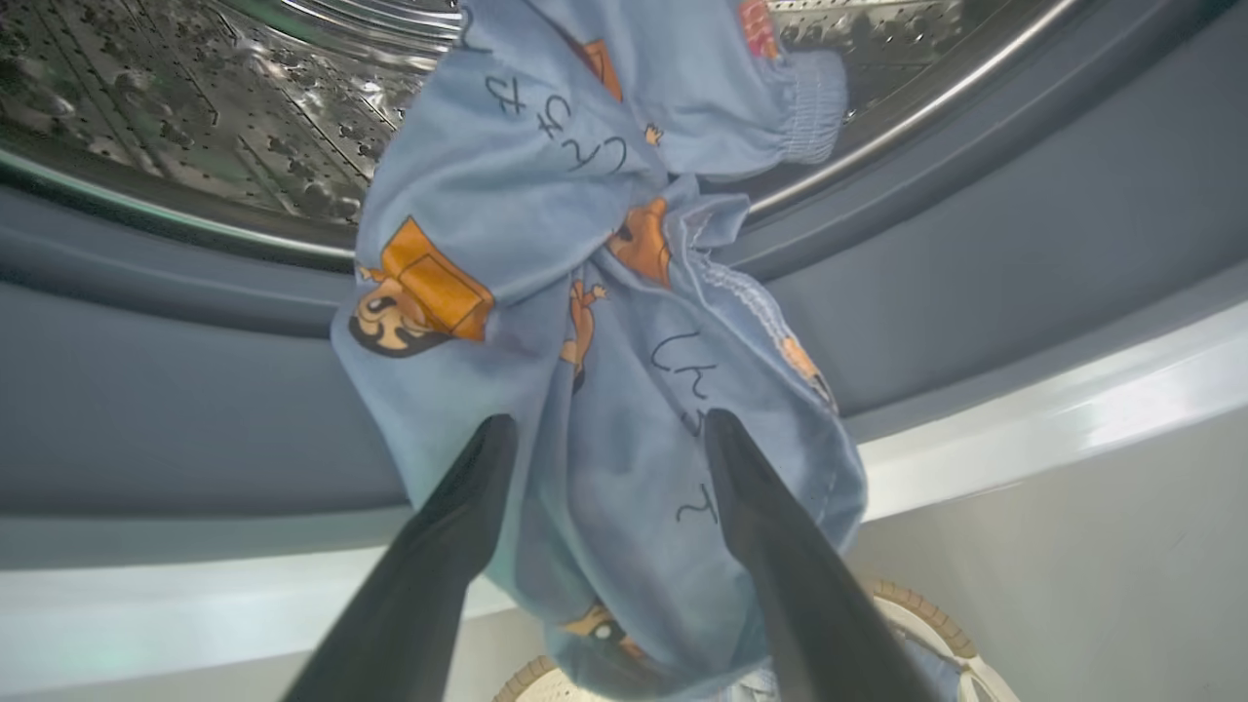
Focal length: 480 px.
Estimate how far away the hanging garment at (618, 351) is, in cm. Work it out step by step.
True size ≈ 10.9 cm
Opposite edges: (335, 351), (806, 351)
Size in the image = 806 - 335 = 471 px
Depth = focal length × true size / size in the image = 480 × 10.9 / 471 = 11.1 cm
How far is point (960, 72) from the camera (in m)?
0.14
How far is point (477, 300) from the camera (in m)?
0.12
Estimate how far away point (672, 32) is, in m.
0.13
